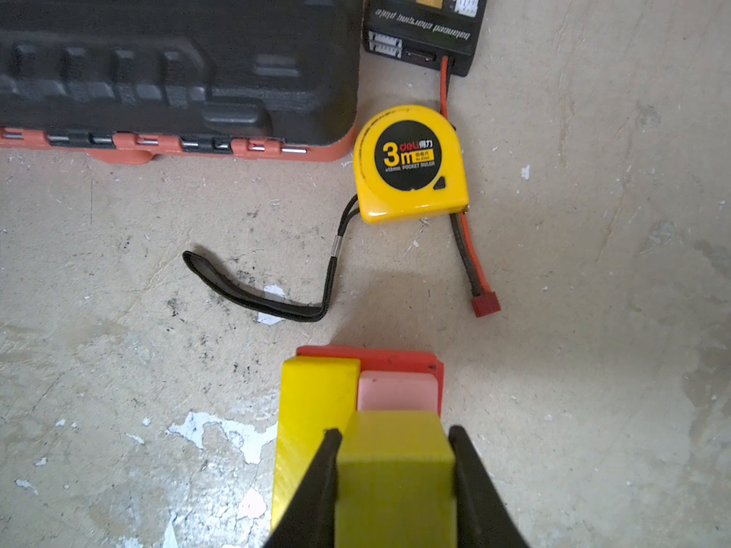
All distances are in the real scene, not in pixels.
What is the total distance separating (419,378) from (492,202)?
11.5 centimetres

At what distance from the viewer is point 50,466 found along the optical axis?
0.18m

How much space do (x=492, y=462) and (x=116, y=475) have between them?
0.659ft

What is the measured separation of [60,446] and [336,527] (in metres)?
0.19

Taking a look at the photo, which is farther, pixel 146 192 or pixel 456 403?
pixel 146 192

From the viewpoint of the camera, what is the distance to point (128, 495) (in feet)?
0.57

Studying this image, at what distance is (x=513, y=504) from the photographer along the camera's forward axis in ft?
0.52

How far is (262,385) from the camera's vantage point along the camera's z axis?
17.6 cm

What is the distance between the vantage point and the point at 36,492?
17.8 centimetres

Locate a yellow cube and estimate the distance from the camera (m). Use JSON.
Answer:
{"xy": [395, 478], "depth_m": 0.078}

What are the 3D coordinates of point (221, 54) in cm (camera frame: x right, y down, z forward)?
(-6.0, -8.6, 13.4)

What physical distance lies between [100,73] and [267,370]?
146 millimetres

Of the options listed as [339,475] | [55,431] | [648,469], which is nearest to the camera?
[339,475]

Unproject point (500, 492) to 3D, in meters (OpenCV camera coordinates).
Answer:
(0.073, 0.109, 0.160)

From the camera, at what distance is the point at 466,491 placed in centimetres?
6.7

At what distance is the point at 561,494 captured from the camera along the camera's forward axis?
0.16m

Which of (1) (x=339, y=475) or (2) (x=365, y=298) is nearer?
(1) (x=339, y=475)

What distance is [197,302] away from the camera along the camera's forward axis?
0.602 ft

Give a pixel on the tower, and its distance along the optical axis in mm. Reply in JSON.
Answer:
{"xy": [398, 388], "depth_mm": 114}
